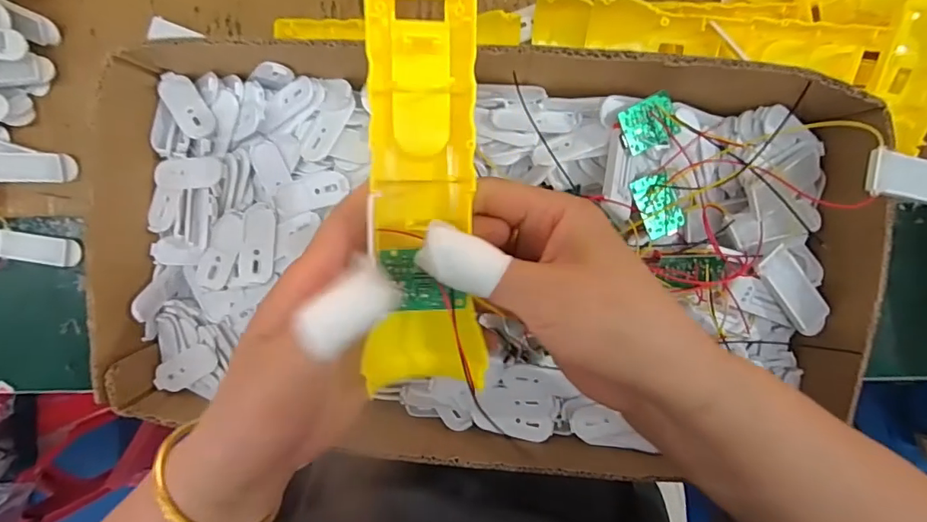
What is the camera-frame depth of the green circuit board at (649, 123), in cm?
27.9
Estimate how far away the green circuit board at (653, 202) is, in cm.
28.2
